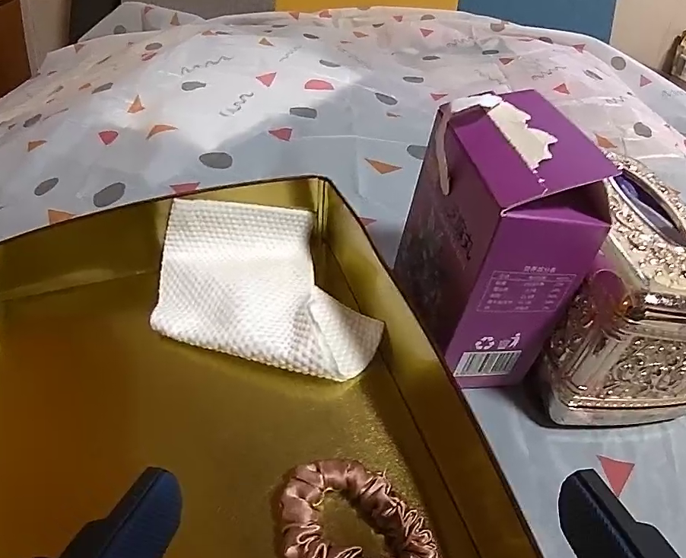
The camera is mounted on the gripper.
The photo places point column 672, row 458 at a depth of 216 millimetres.
Point column 470, row 527 lies at roughly 175 millimetres from the camera.
Looking through the camera, point column 579, row 340 is about 205 millimetres away.
The depth gap between point column 192, row 409 and the farther point column 150, row 68 is 309 millimetres.
Depth comparison of point column 16, row 415 and point column 82, row 124: the farther is point column 82, row 124.
